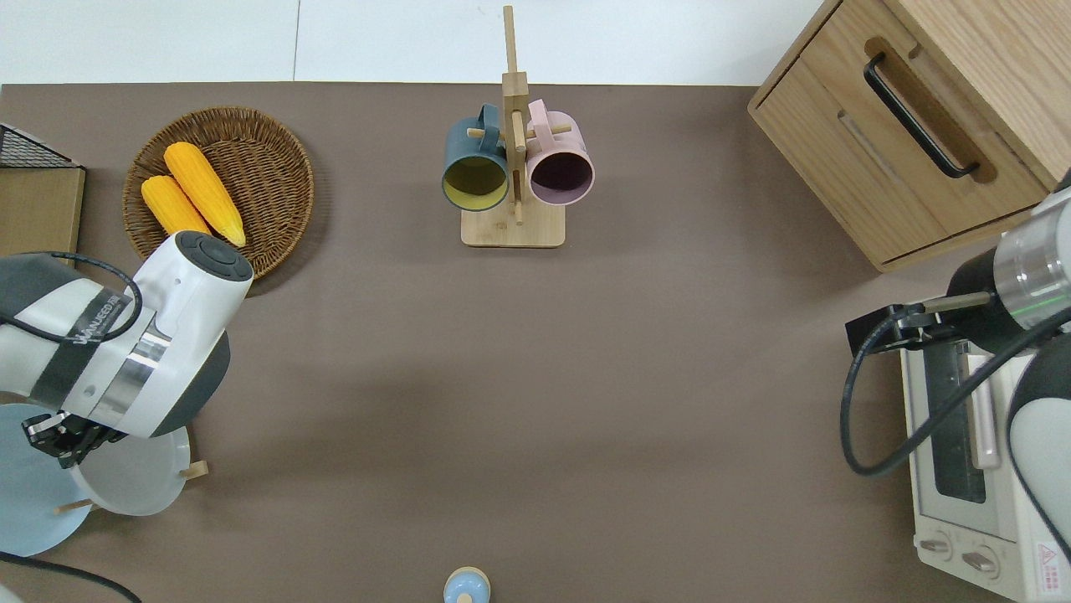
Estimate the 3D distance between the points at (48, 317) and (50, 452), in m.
0.28
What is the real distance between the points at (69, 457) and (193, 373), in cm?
32.0
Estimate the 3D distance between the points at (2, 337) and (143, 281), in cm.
11.4
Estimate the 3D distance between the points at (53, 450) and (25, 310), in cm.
28.2
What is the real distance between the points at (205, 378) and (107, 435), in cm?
26.3
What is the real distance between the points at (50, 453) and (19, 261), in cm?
29.2
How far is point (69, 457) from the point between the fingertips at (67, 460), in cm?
2.3
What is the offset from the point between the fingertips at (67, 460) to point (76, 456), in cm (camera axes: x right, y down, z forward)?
2.6, -1.0, -1.9
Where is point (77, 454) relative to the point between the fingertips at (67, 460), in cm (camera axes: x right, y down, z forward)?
2.7, -1.2, -2.0
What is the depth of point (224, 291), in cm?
49.9
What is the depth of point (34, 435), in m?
0.57
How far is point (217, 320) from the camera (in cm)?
49.7
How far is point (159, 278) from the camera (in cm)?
48.9
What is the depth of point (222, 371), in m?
0.50
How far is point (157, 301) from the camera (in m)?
0.49
